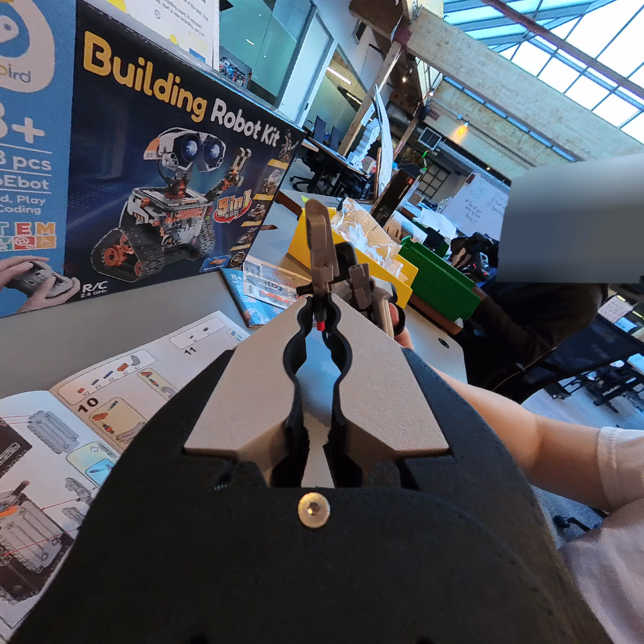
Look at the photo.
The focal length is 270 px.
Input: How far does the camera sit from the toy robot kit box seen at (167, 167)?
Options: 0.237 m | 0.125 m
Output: 0.237 m
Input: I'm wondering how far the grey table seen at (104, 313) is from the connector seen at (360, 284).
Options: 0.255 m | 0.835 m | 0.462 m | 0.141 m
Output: 0.255 m
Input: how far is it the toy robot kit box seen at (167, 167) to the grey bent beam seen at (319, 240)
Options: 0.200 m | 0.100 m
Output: 0.200 m
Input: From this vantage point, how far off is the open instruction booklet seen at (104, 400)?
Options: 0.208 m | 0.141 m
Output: 0.208 m
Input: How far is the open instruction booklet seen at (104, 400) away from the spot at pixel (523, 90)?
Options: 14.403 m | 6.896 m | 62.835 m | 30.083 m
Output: 6.896 m
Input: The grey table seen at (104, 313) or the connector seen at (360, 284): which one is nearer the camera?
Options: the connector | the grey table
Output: the connector
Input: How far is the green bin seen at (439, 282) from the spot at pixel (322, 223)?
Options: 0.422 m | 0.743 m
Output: 0.743 m
